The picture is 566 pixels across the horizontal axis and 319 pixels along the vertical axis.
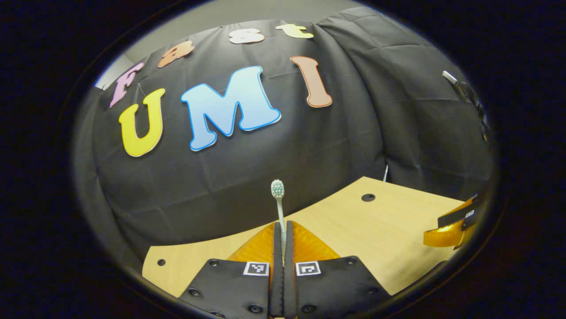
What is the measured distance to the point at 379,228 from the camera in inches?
12.08

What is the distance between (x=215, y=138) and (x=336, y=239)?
618mm

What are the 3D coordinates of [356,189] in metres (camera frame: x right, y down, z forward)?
(0.337, 0.135, 0.570)

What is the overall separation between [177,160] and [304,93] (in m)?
0.737

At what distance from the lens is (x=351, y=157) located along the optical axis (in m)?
0.752

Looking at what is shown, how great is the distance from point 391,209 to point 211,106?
2.843 feet

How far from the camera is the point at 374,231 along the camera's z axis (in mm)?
303

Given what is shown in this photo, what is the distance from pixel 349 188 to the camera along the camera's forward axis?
1.946 ft

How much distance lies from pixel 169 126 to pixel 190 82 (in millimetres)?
284

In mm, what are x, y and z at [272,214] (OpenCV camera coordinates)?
(-45, 270, 616)

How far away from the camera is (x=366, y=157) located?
79.3cm

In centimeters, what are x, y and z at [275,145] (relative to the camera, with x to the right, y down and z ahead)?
(-3.1, -8.9, 62.3)

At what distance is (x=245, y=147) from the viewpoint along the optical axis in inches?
23.21

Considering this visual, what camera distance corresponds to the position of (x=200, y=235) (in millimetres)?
510

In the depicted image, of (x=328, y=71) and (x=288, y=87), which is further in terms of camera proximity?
(x=328, y=71)

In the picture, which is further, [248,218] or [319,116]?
[319,116]

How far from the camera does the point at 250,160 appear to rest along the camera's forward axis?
59.4cm

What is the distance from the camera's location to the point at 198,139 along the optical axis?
1.734 ft

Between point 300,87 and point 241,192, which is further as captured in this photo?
point 300,87

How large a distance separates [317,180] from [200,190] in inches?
21.57

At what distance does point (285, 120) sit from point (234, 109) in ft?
0.810
